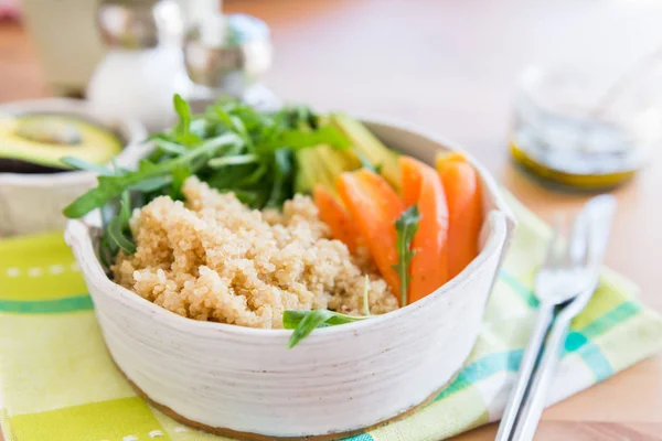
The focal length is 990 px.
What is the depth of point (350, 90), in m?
0.616
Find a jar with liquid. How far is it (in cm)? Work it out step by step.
Position in the image: (582, 129)
Opposite edges: (514, 117), (658, 143)
Apparent size = √((658 - 514)² + (143 - 117)²) = 146 px
Real size ≈ 7.4 cm
Distance = focal length · real size / apparent size = 990 · 7.4 / 146 = 50.2 cm
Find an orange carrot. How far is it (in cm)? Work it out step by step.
Position in the image: (427, 229)
Opposite edges: (422, 162), (430, 292)
Apparent size = √((430 - 422)² + (292 - 162)²) = 130 px
Real size ≈ 5.0 cm
Distance = focal length · real size / apparent size = 990 · 5.0 / 130 = 38.1 cm
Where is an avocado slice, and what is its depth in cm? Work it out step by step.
Position in the image: (370, 147)
Opposite edges: (335, 114), (399, 186)
Apparent size = √((399 - 335)² + (186 - 114)²) = 96 px
Real size ≈ 4.2 cm
Distance = focal length · real size / apparent size = 990 · 4.2 / 96 = 43.3 cm
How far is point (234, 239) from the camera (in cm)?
35.2
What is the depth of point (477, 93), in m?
0.613
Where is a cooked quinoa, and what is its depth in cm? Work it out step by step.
Position in the image: (243, 261)
Opposite edges: (119, 255), (384, 281)
Apparent size = √((384 - 119)² + (281 - 255)²) = 266 px
Real size ≈ 9.5 cm
Distance = focal length · real size / apparent size = 990 · 9.5 / 266 = 35.4 cm
